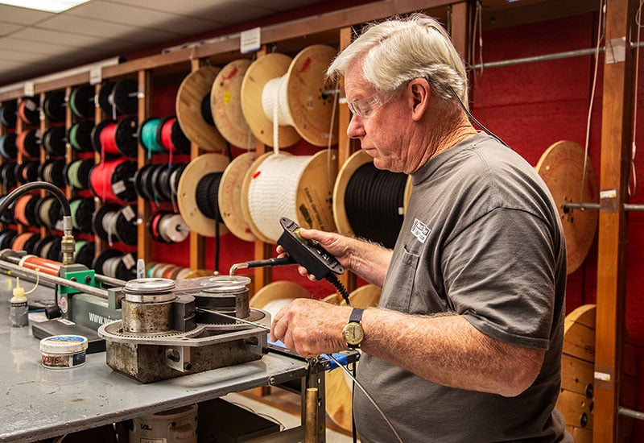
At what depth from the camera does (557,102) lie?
11.8ft

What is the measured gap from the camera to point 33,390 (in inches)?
64.8

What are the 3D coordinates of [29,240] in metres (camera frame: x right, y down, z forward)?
(-3.35, 0.22, 7.23)

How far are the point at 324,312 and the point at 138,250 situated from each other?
14.6 ft

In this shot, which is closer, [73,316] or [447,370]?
[447,370]

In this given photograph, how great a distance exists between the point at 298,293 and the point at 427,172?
2906 millimetres

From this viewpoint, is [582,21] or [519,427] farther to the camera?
[582,21]

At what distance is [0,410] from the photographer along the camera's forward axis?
1.50m

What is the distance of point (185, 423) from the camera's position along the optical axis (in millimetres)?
1847

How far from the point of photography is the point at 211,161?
497 centimetres

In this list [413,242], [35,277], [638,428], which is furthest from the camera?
[638,428]

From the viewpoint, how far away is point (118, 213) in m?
5.79

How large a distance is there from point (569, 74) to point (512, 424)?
8.47 feet

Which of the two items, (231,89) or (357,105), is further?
(231,89)

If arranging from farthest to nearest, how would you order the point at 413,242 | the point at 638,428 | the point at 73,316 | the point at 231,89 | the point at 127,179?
the point at 127,179, the point at 231,89, the point at 638,428, the point at 73,316, the point at 413,242

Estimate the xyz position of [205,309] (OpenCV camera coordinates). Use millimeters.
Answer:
(-339, 257, 1837)

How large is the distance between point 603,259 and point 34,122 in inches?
266

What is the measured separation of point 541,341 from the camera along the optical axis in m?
1.29

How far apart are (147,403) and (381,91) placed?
977 mm

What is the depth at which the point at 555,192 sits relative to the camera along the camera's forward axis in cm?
296

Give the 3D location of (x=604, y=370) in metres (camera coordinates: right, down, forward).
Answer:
(1.27, 0.67, 2.83)

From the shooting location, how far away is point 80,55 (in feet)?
23.1

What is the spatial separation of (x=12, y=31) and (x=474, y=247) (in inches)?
230
